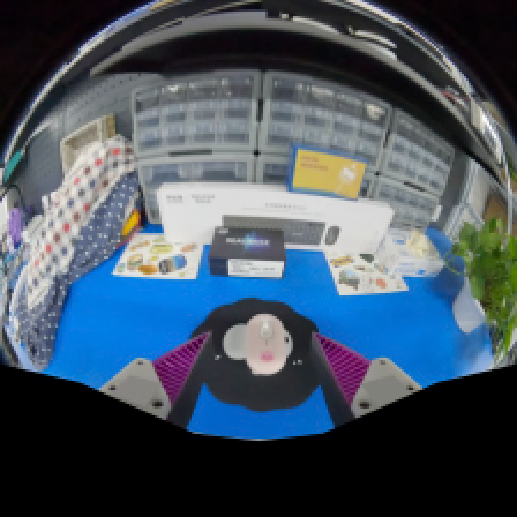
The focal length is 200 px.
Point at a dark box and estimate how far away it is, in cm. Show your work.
Pixel: (234, 252)
Edge pixels: (211, 250), (285, 256)
Size in the image = √((285 - 211)² + (256 - 250)²) = 74 px
Real size ≈ 14.1 cm
Depth = focal length · real size / size in the image = 200 · 14.1 / 74 = 38.1 cm
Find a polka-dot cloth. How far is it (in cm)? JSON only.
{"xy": [100, 238], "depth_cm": 36.1}
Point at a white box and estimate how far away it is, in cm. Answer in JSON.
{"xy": [190, 213], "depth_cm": 40.9}
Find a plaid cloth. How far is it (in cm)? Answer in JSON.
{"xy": [102, 165], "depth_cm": 33.8}
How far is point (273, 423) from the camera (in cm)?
20.5
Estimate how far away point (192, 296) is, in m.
0.36
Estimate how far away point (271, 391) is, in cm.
24.3
